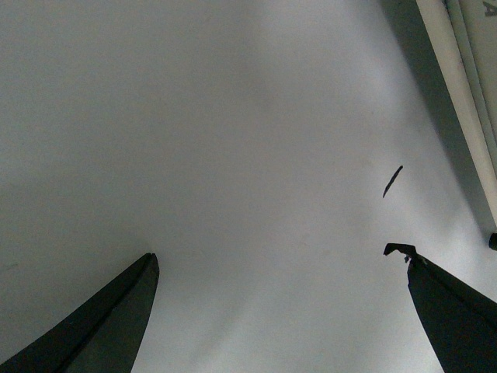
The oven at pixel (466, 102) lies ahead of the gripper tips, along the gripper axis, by 6.1 cm.
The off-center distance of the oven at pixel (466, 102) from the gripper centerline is 8.9 cm right.
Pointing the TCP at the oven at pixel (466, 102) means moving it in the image up.
